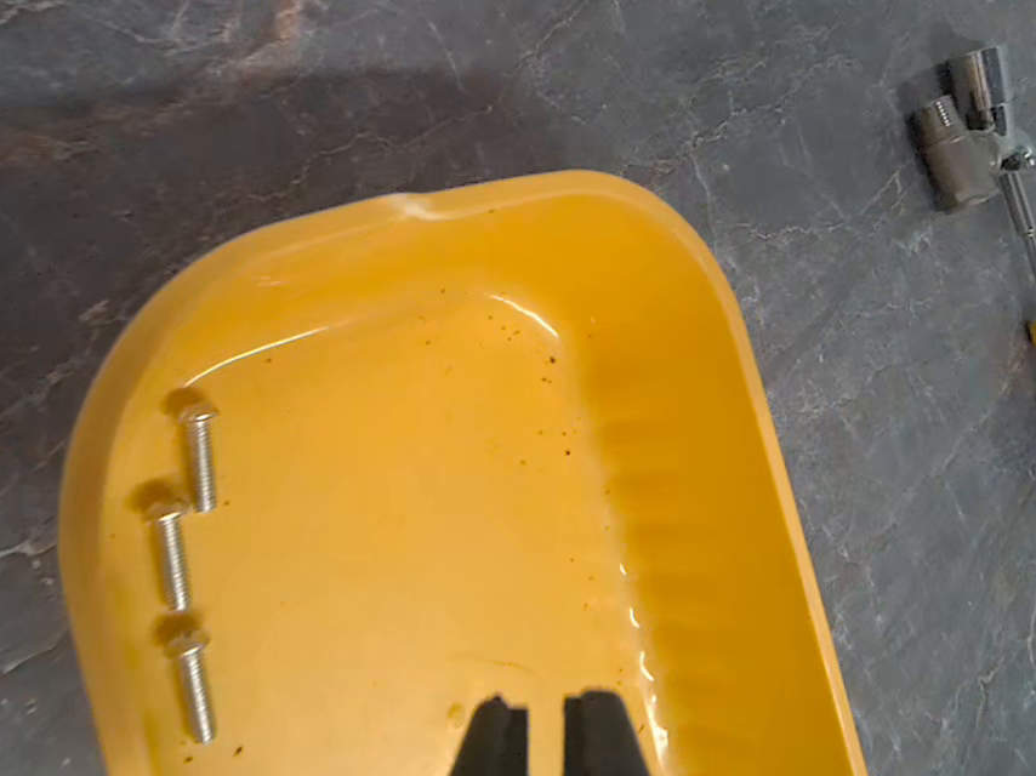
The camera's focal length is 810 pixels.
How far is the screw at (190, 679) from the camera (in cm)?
17.8
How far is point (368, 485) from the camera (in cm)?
22.0
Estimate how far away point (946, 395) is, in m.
0.390
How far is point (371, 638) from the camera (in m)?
0.214
